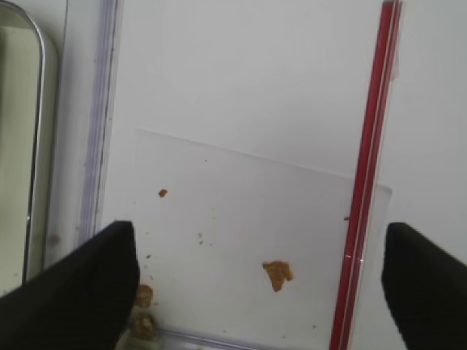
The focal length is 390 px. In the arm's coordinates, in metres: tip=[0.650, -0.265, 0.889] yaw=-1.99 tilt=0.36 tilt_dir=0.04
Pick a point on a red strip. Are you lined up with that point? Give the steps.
Red strip: at (391, 9)
Going straight down, the gripper lands at: (292, 187)
Error right in the image ~ 0.053 m
Error up in the image ~ 0.101 m
Image right, in the arm's axes = (cos(yaw), sin(yaw)) = (cos(-1.99), sin(-1.99)) = (-0.407, -0.913)
Image up, in the arm's axes = (-sin(yaw), cos(yaw)) = (0.913, -0.407)
Move = error right * image right + error up * image up = 0.053 * (-0.407, -0.913) + 0.101 * (0.913, -0.407) = (0.071, -0.089) m
Target = tip + move = (0.650, -0.265) + (0.071, -0.089) = (0.721, -0.354) m
Distance to move = sqrt(0.071**2 + (-0.089)**2) = 0.114 m
Lined up (within 0.02 m)? 0.114 >= 0.02, so no
